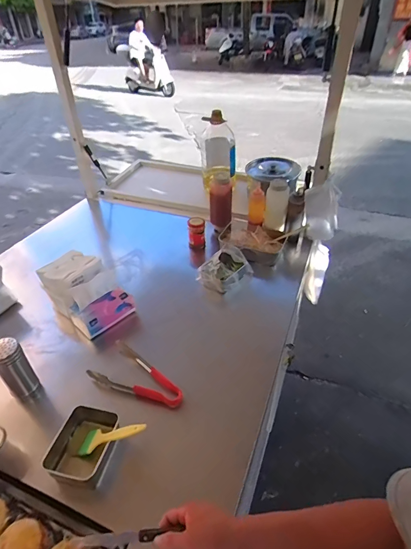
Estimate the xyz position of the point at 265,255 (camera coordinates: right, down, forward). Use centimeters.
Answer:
(20.3, -6.3, 113.4)

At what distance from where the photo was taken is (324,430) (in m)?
1.595

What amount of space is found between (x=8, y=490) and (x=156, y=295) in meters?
0.641

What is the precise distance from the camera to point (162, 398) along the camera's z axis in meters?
0.765

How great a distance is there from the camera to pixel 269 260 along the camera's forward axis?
1.146 meters

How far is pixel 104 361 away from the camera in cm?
91.2

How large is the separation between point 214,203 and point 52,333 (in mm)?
696

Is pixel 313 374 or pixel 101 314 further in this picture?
pixel 313 374

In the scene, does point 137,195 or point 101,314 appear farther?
point 137,195

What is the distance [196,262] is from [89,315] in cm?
46.9

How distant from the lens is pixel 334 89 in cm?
95.9

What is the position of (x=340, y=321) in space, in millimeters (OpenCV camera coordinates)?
(855, 296, 2117)

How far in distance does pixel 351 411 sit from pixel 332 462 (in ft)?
0.936

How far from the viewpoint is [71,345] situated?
0.898 meters

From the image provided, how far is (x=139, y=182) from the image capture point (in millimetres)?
1582

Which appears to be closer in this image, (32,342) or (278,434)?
(32,342)

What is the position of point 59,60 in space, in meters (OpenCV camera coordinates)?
(-0.537, -0.784, 1.230)

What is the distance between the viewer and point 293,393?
1732mm

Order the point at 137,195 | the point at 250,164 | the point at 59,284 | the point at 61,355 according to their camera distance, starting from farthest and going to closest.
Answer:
1. the point at 137,195
2. the point at 250,164
3. the point at 59,284
4. the point at 61,355

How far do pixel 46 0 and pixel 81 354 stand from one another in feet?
3.821

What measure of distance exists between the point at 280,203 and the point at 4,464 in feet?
3.458

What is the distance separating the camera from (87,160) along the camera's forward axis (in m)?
1.473

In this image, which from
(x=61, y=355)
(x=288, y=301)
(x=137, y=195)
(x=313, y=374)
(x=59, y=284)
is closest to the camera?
(x=61, y=355)
